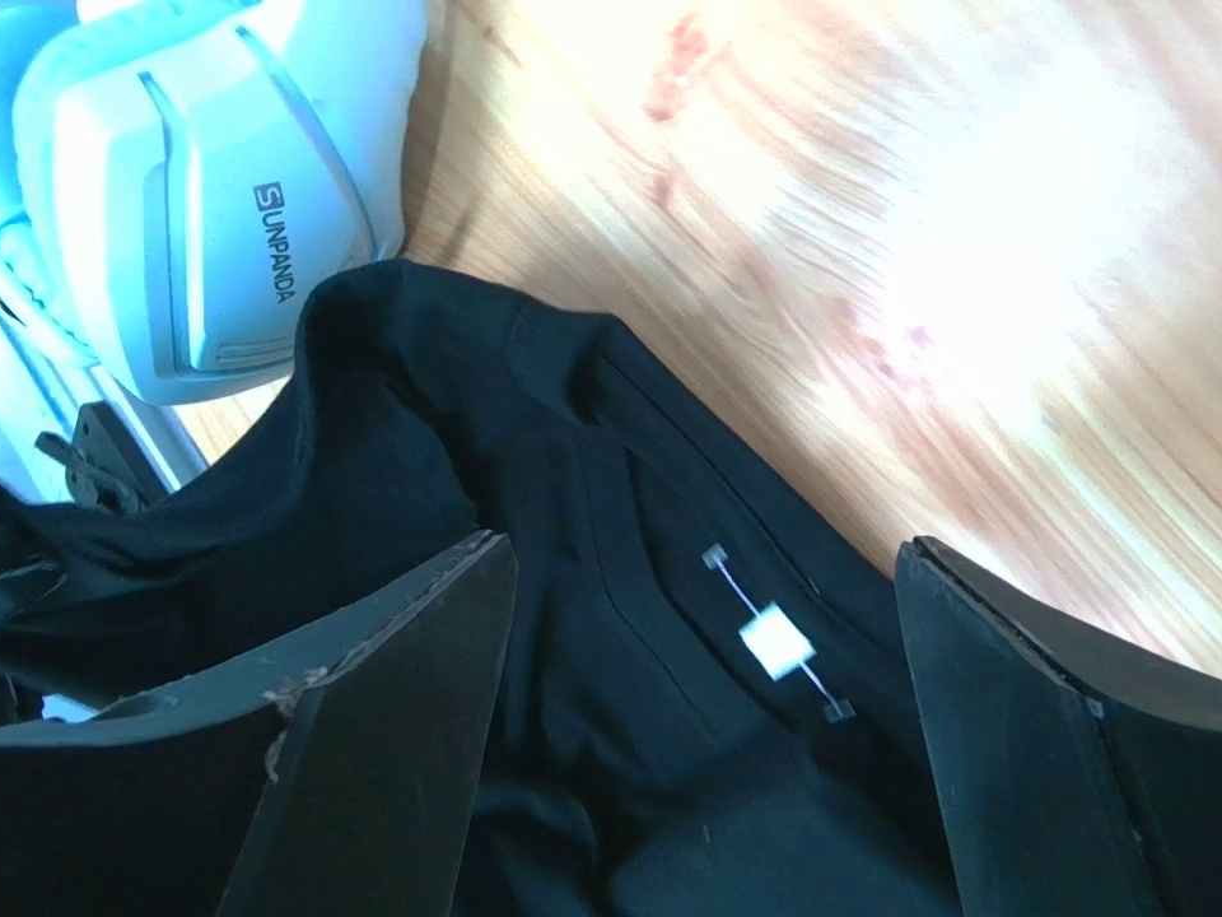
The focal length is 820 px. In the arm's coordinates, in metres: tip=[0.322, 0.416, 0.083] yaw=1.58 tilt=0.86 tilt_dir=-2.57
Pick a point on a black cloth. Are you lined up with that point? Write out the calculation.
Black cloth: at (479, 409)
Going straight down, the gripper lands at: (843, 481)
Gap right in the picture ≈ -0.111 m
Gap up in the picture ≈ 0.013 m
Picture right, in the arm's axes = (cos(yaw), sin(yaw)) = (cos(1.58), sin(1.58)) = (-0.009, 1.000)
Picture up, in the arm's axes = (-sin(yaw), cos(yaw)) = (-1.000, -0.009)
Move = gap right × picture right + gap up × picture up = -0.111 × (-0.009, 1.000) + 0.013 × (-1.000, -0.009) = (-0.012, -0.111) m
New position = tip + move = (0.322, 0.416) + (-0.012, -0.111) = (0.310, 0.305) m
Distance to move = √((-0.012)² + (-0.111)²) = 0.112 m
Lined up (within 0.02 m)? 0.112 ≥ 0.02, so no
